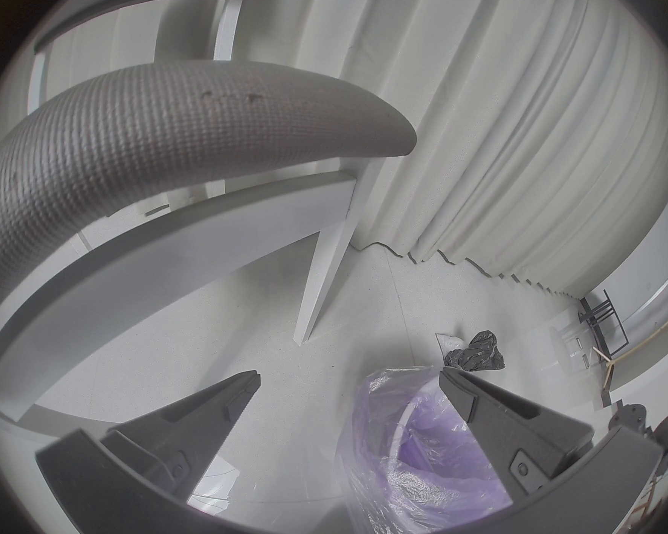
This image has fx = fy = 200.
Prompt: Relative to the camera, is point (487, 202) farther off than point (495, 143)?
Response: Yes.

Prompt: closest to cam between point (500, 170) and point (476, 217)?
Response: point (500, 170)

Prompt: Find the real distance, not the image one, between point (476, 217) and point (487, 202). Use centimeters. A rough figure will do. Digits only.
Response: 7

Prompt: Let me know the depth of point (413, 248). Use centimeters. A rough figure will do. Digits only.
Response: 67

Prompt: Depth to point (366, 334), please. Use centimeters. A rough figure will do. Digits only.
Response: 48

Prompt: Is point (389, 352) less than 20 centimeters away from where the picture was taken?
Response: No.

